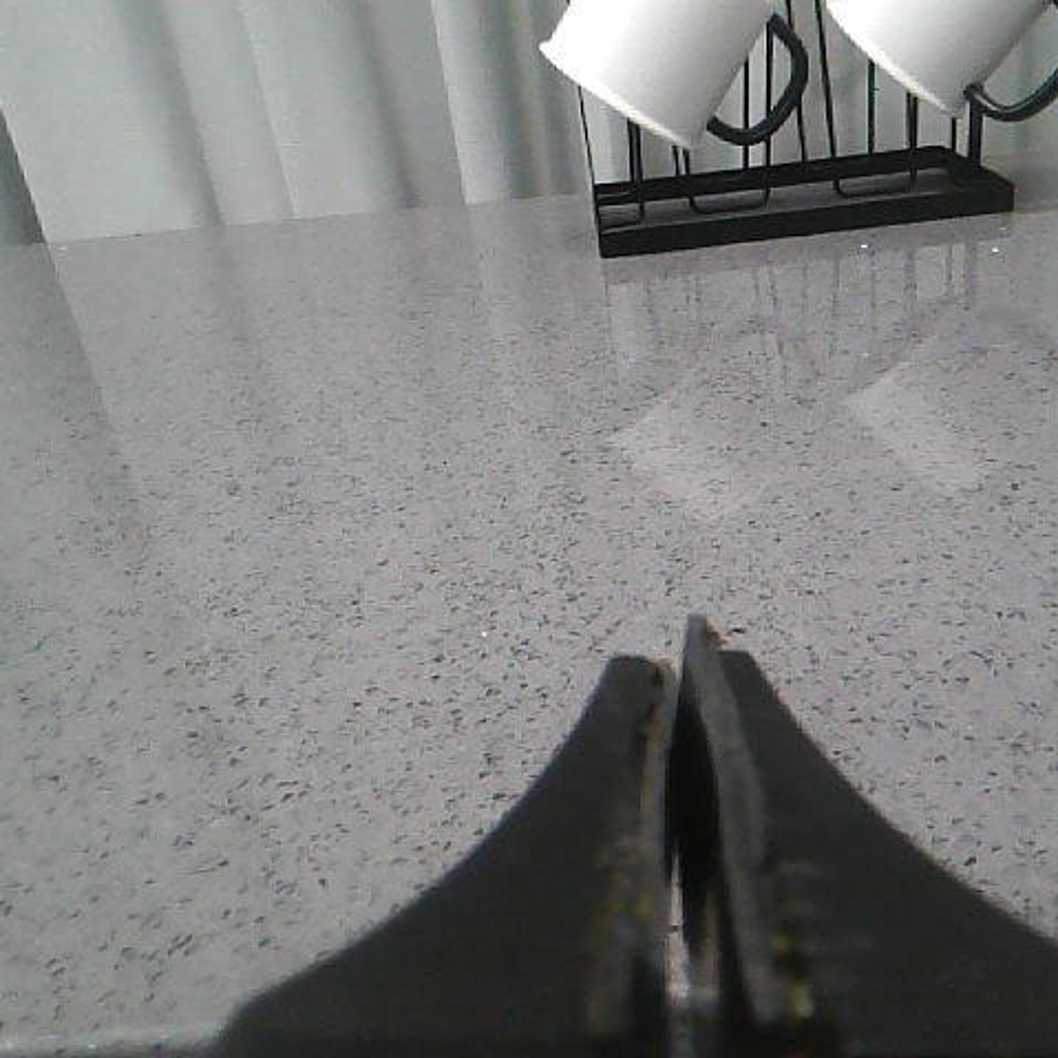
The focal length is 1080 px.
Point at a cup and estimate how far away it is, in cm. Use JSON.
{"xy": [659, 58], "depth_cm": 50.8}
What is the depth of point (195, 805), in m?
0.226
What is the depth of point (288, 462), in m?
0.380
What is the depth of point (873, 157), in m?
0.688
